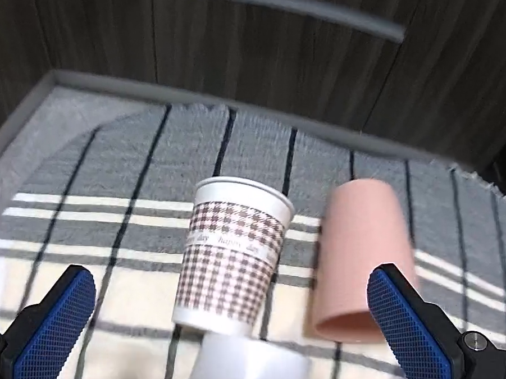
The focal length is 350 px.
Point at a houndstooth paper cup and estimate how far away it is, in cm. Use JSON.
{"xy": [231, 261], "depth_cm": 19.7}
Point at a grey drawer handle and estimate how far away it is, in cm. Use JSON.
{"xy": [278, 1], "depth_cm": 68.4}
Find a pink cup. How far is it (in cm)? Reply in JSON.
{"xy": [361, 255], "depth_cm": 19.6}
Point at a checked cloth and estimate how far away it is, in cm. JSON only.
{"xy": [114, 234], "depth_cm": 26.1}
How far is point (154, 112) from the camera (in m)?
0.349
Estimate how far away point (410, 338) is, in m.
0.076
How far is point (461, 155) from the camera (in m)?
0.853
